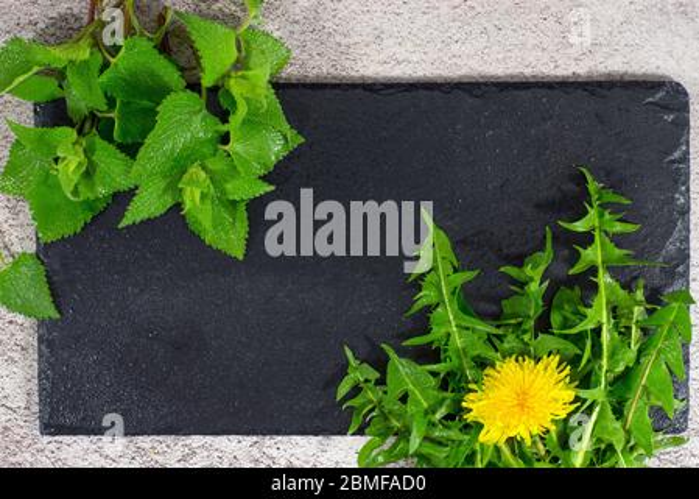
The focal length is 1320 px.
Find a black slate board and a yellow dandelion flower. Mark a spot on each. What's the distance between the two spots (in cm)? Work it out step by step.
Black slate board: at (309, 307), depth: about 54.4 cm
Yellow dandelion flower: at (520, 398), depth: about 50.1 cm
Offset across the image: about 8.8 cm
Depth offset = 54.4 - 50.1 = 4.3 cm
Straight-line distance = sqrt(offset across the image^2 + depth offset^2) = sqrt(8.8^2 + 4.3^2) = 9.8 cm
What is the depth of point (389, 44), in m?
0.545
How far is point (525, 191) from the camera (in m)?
0.540
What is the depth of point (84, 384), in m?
0.548
